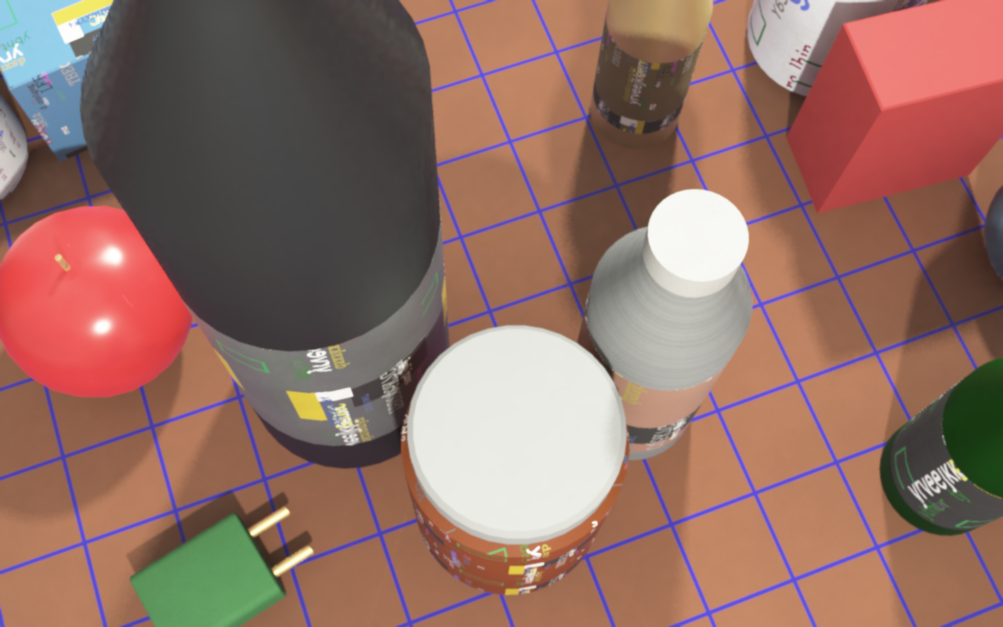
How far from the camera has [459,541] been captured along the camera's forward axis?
387mm

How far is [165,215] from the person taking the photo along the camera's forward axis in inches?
10.99

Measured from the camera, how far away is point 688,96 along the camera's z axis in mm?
566

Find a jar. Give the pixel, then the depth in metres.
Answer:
(513, 457), 0.377 metres

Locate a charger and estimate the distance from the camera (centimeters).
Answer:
(215, 577), 46.3 centimeters

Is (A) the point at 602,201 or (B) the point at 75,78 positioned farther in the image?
(A) the point at 602,201

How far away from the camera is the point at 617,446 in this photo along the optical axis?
37.9 centimetres

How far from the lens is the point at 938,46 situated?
46.7 cm

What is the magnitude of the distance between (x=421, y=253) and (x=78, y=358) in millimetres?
178

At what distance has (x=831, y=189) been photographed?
521 millimetres

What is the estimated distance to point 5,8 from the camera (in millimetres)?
500

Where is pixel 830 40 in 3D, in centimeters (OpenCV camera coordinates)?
(14.4, -12.0, 51.7)

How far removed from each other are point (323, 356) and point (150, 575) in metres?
0.160

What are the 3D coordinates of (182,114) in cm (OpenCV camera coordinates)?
(-7.0, -4.4, 25.8)

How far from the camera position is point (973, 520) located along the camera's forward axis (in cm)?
46.0

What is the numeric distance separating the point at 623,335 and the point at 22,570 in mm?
272

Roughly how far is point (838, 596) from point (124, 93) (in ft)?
1.161

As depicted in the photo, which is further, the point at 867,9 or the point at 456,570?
the point at 867,9

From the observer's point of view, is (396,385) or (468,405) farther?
(396,385)
